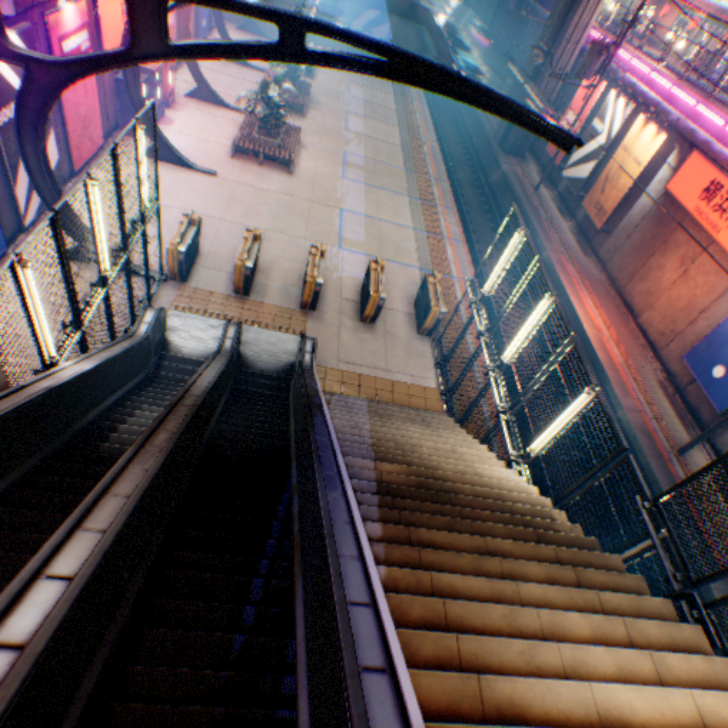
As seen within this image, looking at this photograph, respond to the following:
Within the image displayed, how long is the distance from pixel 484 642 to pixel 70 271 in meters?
8.16

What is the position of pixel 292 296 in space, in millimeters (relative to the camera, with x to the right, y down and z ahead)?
(-2332, -2123, 14956)

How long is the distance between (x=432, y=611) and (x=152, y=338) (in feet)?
30.3

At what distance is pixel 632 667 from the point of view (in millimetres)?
4188

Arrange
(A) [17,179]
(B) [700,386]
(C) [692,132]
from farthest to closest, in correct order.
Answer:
(C) [692,132]
(B) [700,386]
(A) [17,179]

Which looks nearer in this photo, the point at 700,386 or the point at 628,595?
the point at 628,595

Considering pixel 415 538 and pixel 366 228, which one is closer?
pixel 415 538

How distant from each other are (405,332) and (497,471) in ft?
23.6

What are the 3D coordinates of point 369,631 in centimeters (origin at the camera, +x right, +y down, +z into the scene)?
(4, 175, 287)

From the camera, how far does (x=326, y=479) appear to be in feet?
16.5

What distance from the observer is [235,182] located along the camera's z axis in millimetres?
18978

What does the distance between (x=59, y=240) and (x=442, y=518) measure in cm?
715

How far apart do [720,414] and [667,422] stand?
157 cm

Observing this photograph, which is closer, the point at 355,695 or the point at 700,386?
the point at 355,695

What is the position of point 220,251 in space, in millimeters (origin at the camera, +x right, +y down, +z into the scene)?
(-4818, -3736, 15562)

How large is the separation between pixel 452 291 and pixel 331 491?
563 inches

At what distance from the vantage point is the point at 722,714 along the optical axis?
3833 millimetres

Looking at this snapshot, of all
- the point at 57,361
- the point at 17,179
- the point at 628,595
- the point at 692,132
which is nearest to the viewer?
the point at 628,595

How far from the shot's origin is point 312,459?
5446 millimetres

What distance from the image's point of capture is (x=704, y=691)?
393cm

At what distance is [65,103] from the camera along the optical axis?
14.3 meters

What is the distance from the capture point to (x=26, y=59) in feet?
32.5

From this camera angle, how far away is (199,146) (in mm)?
20206
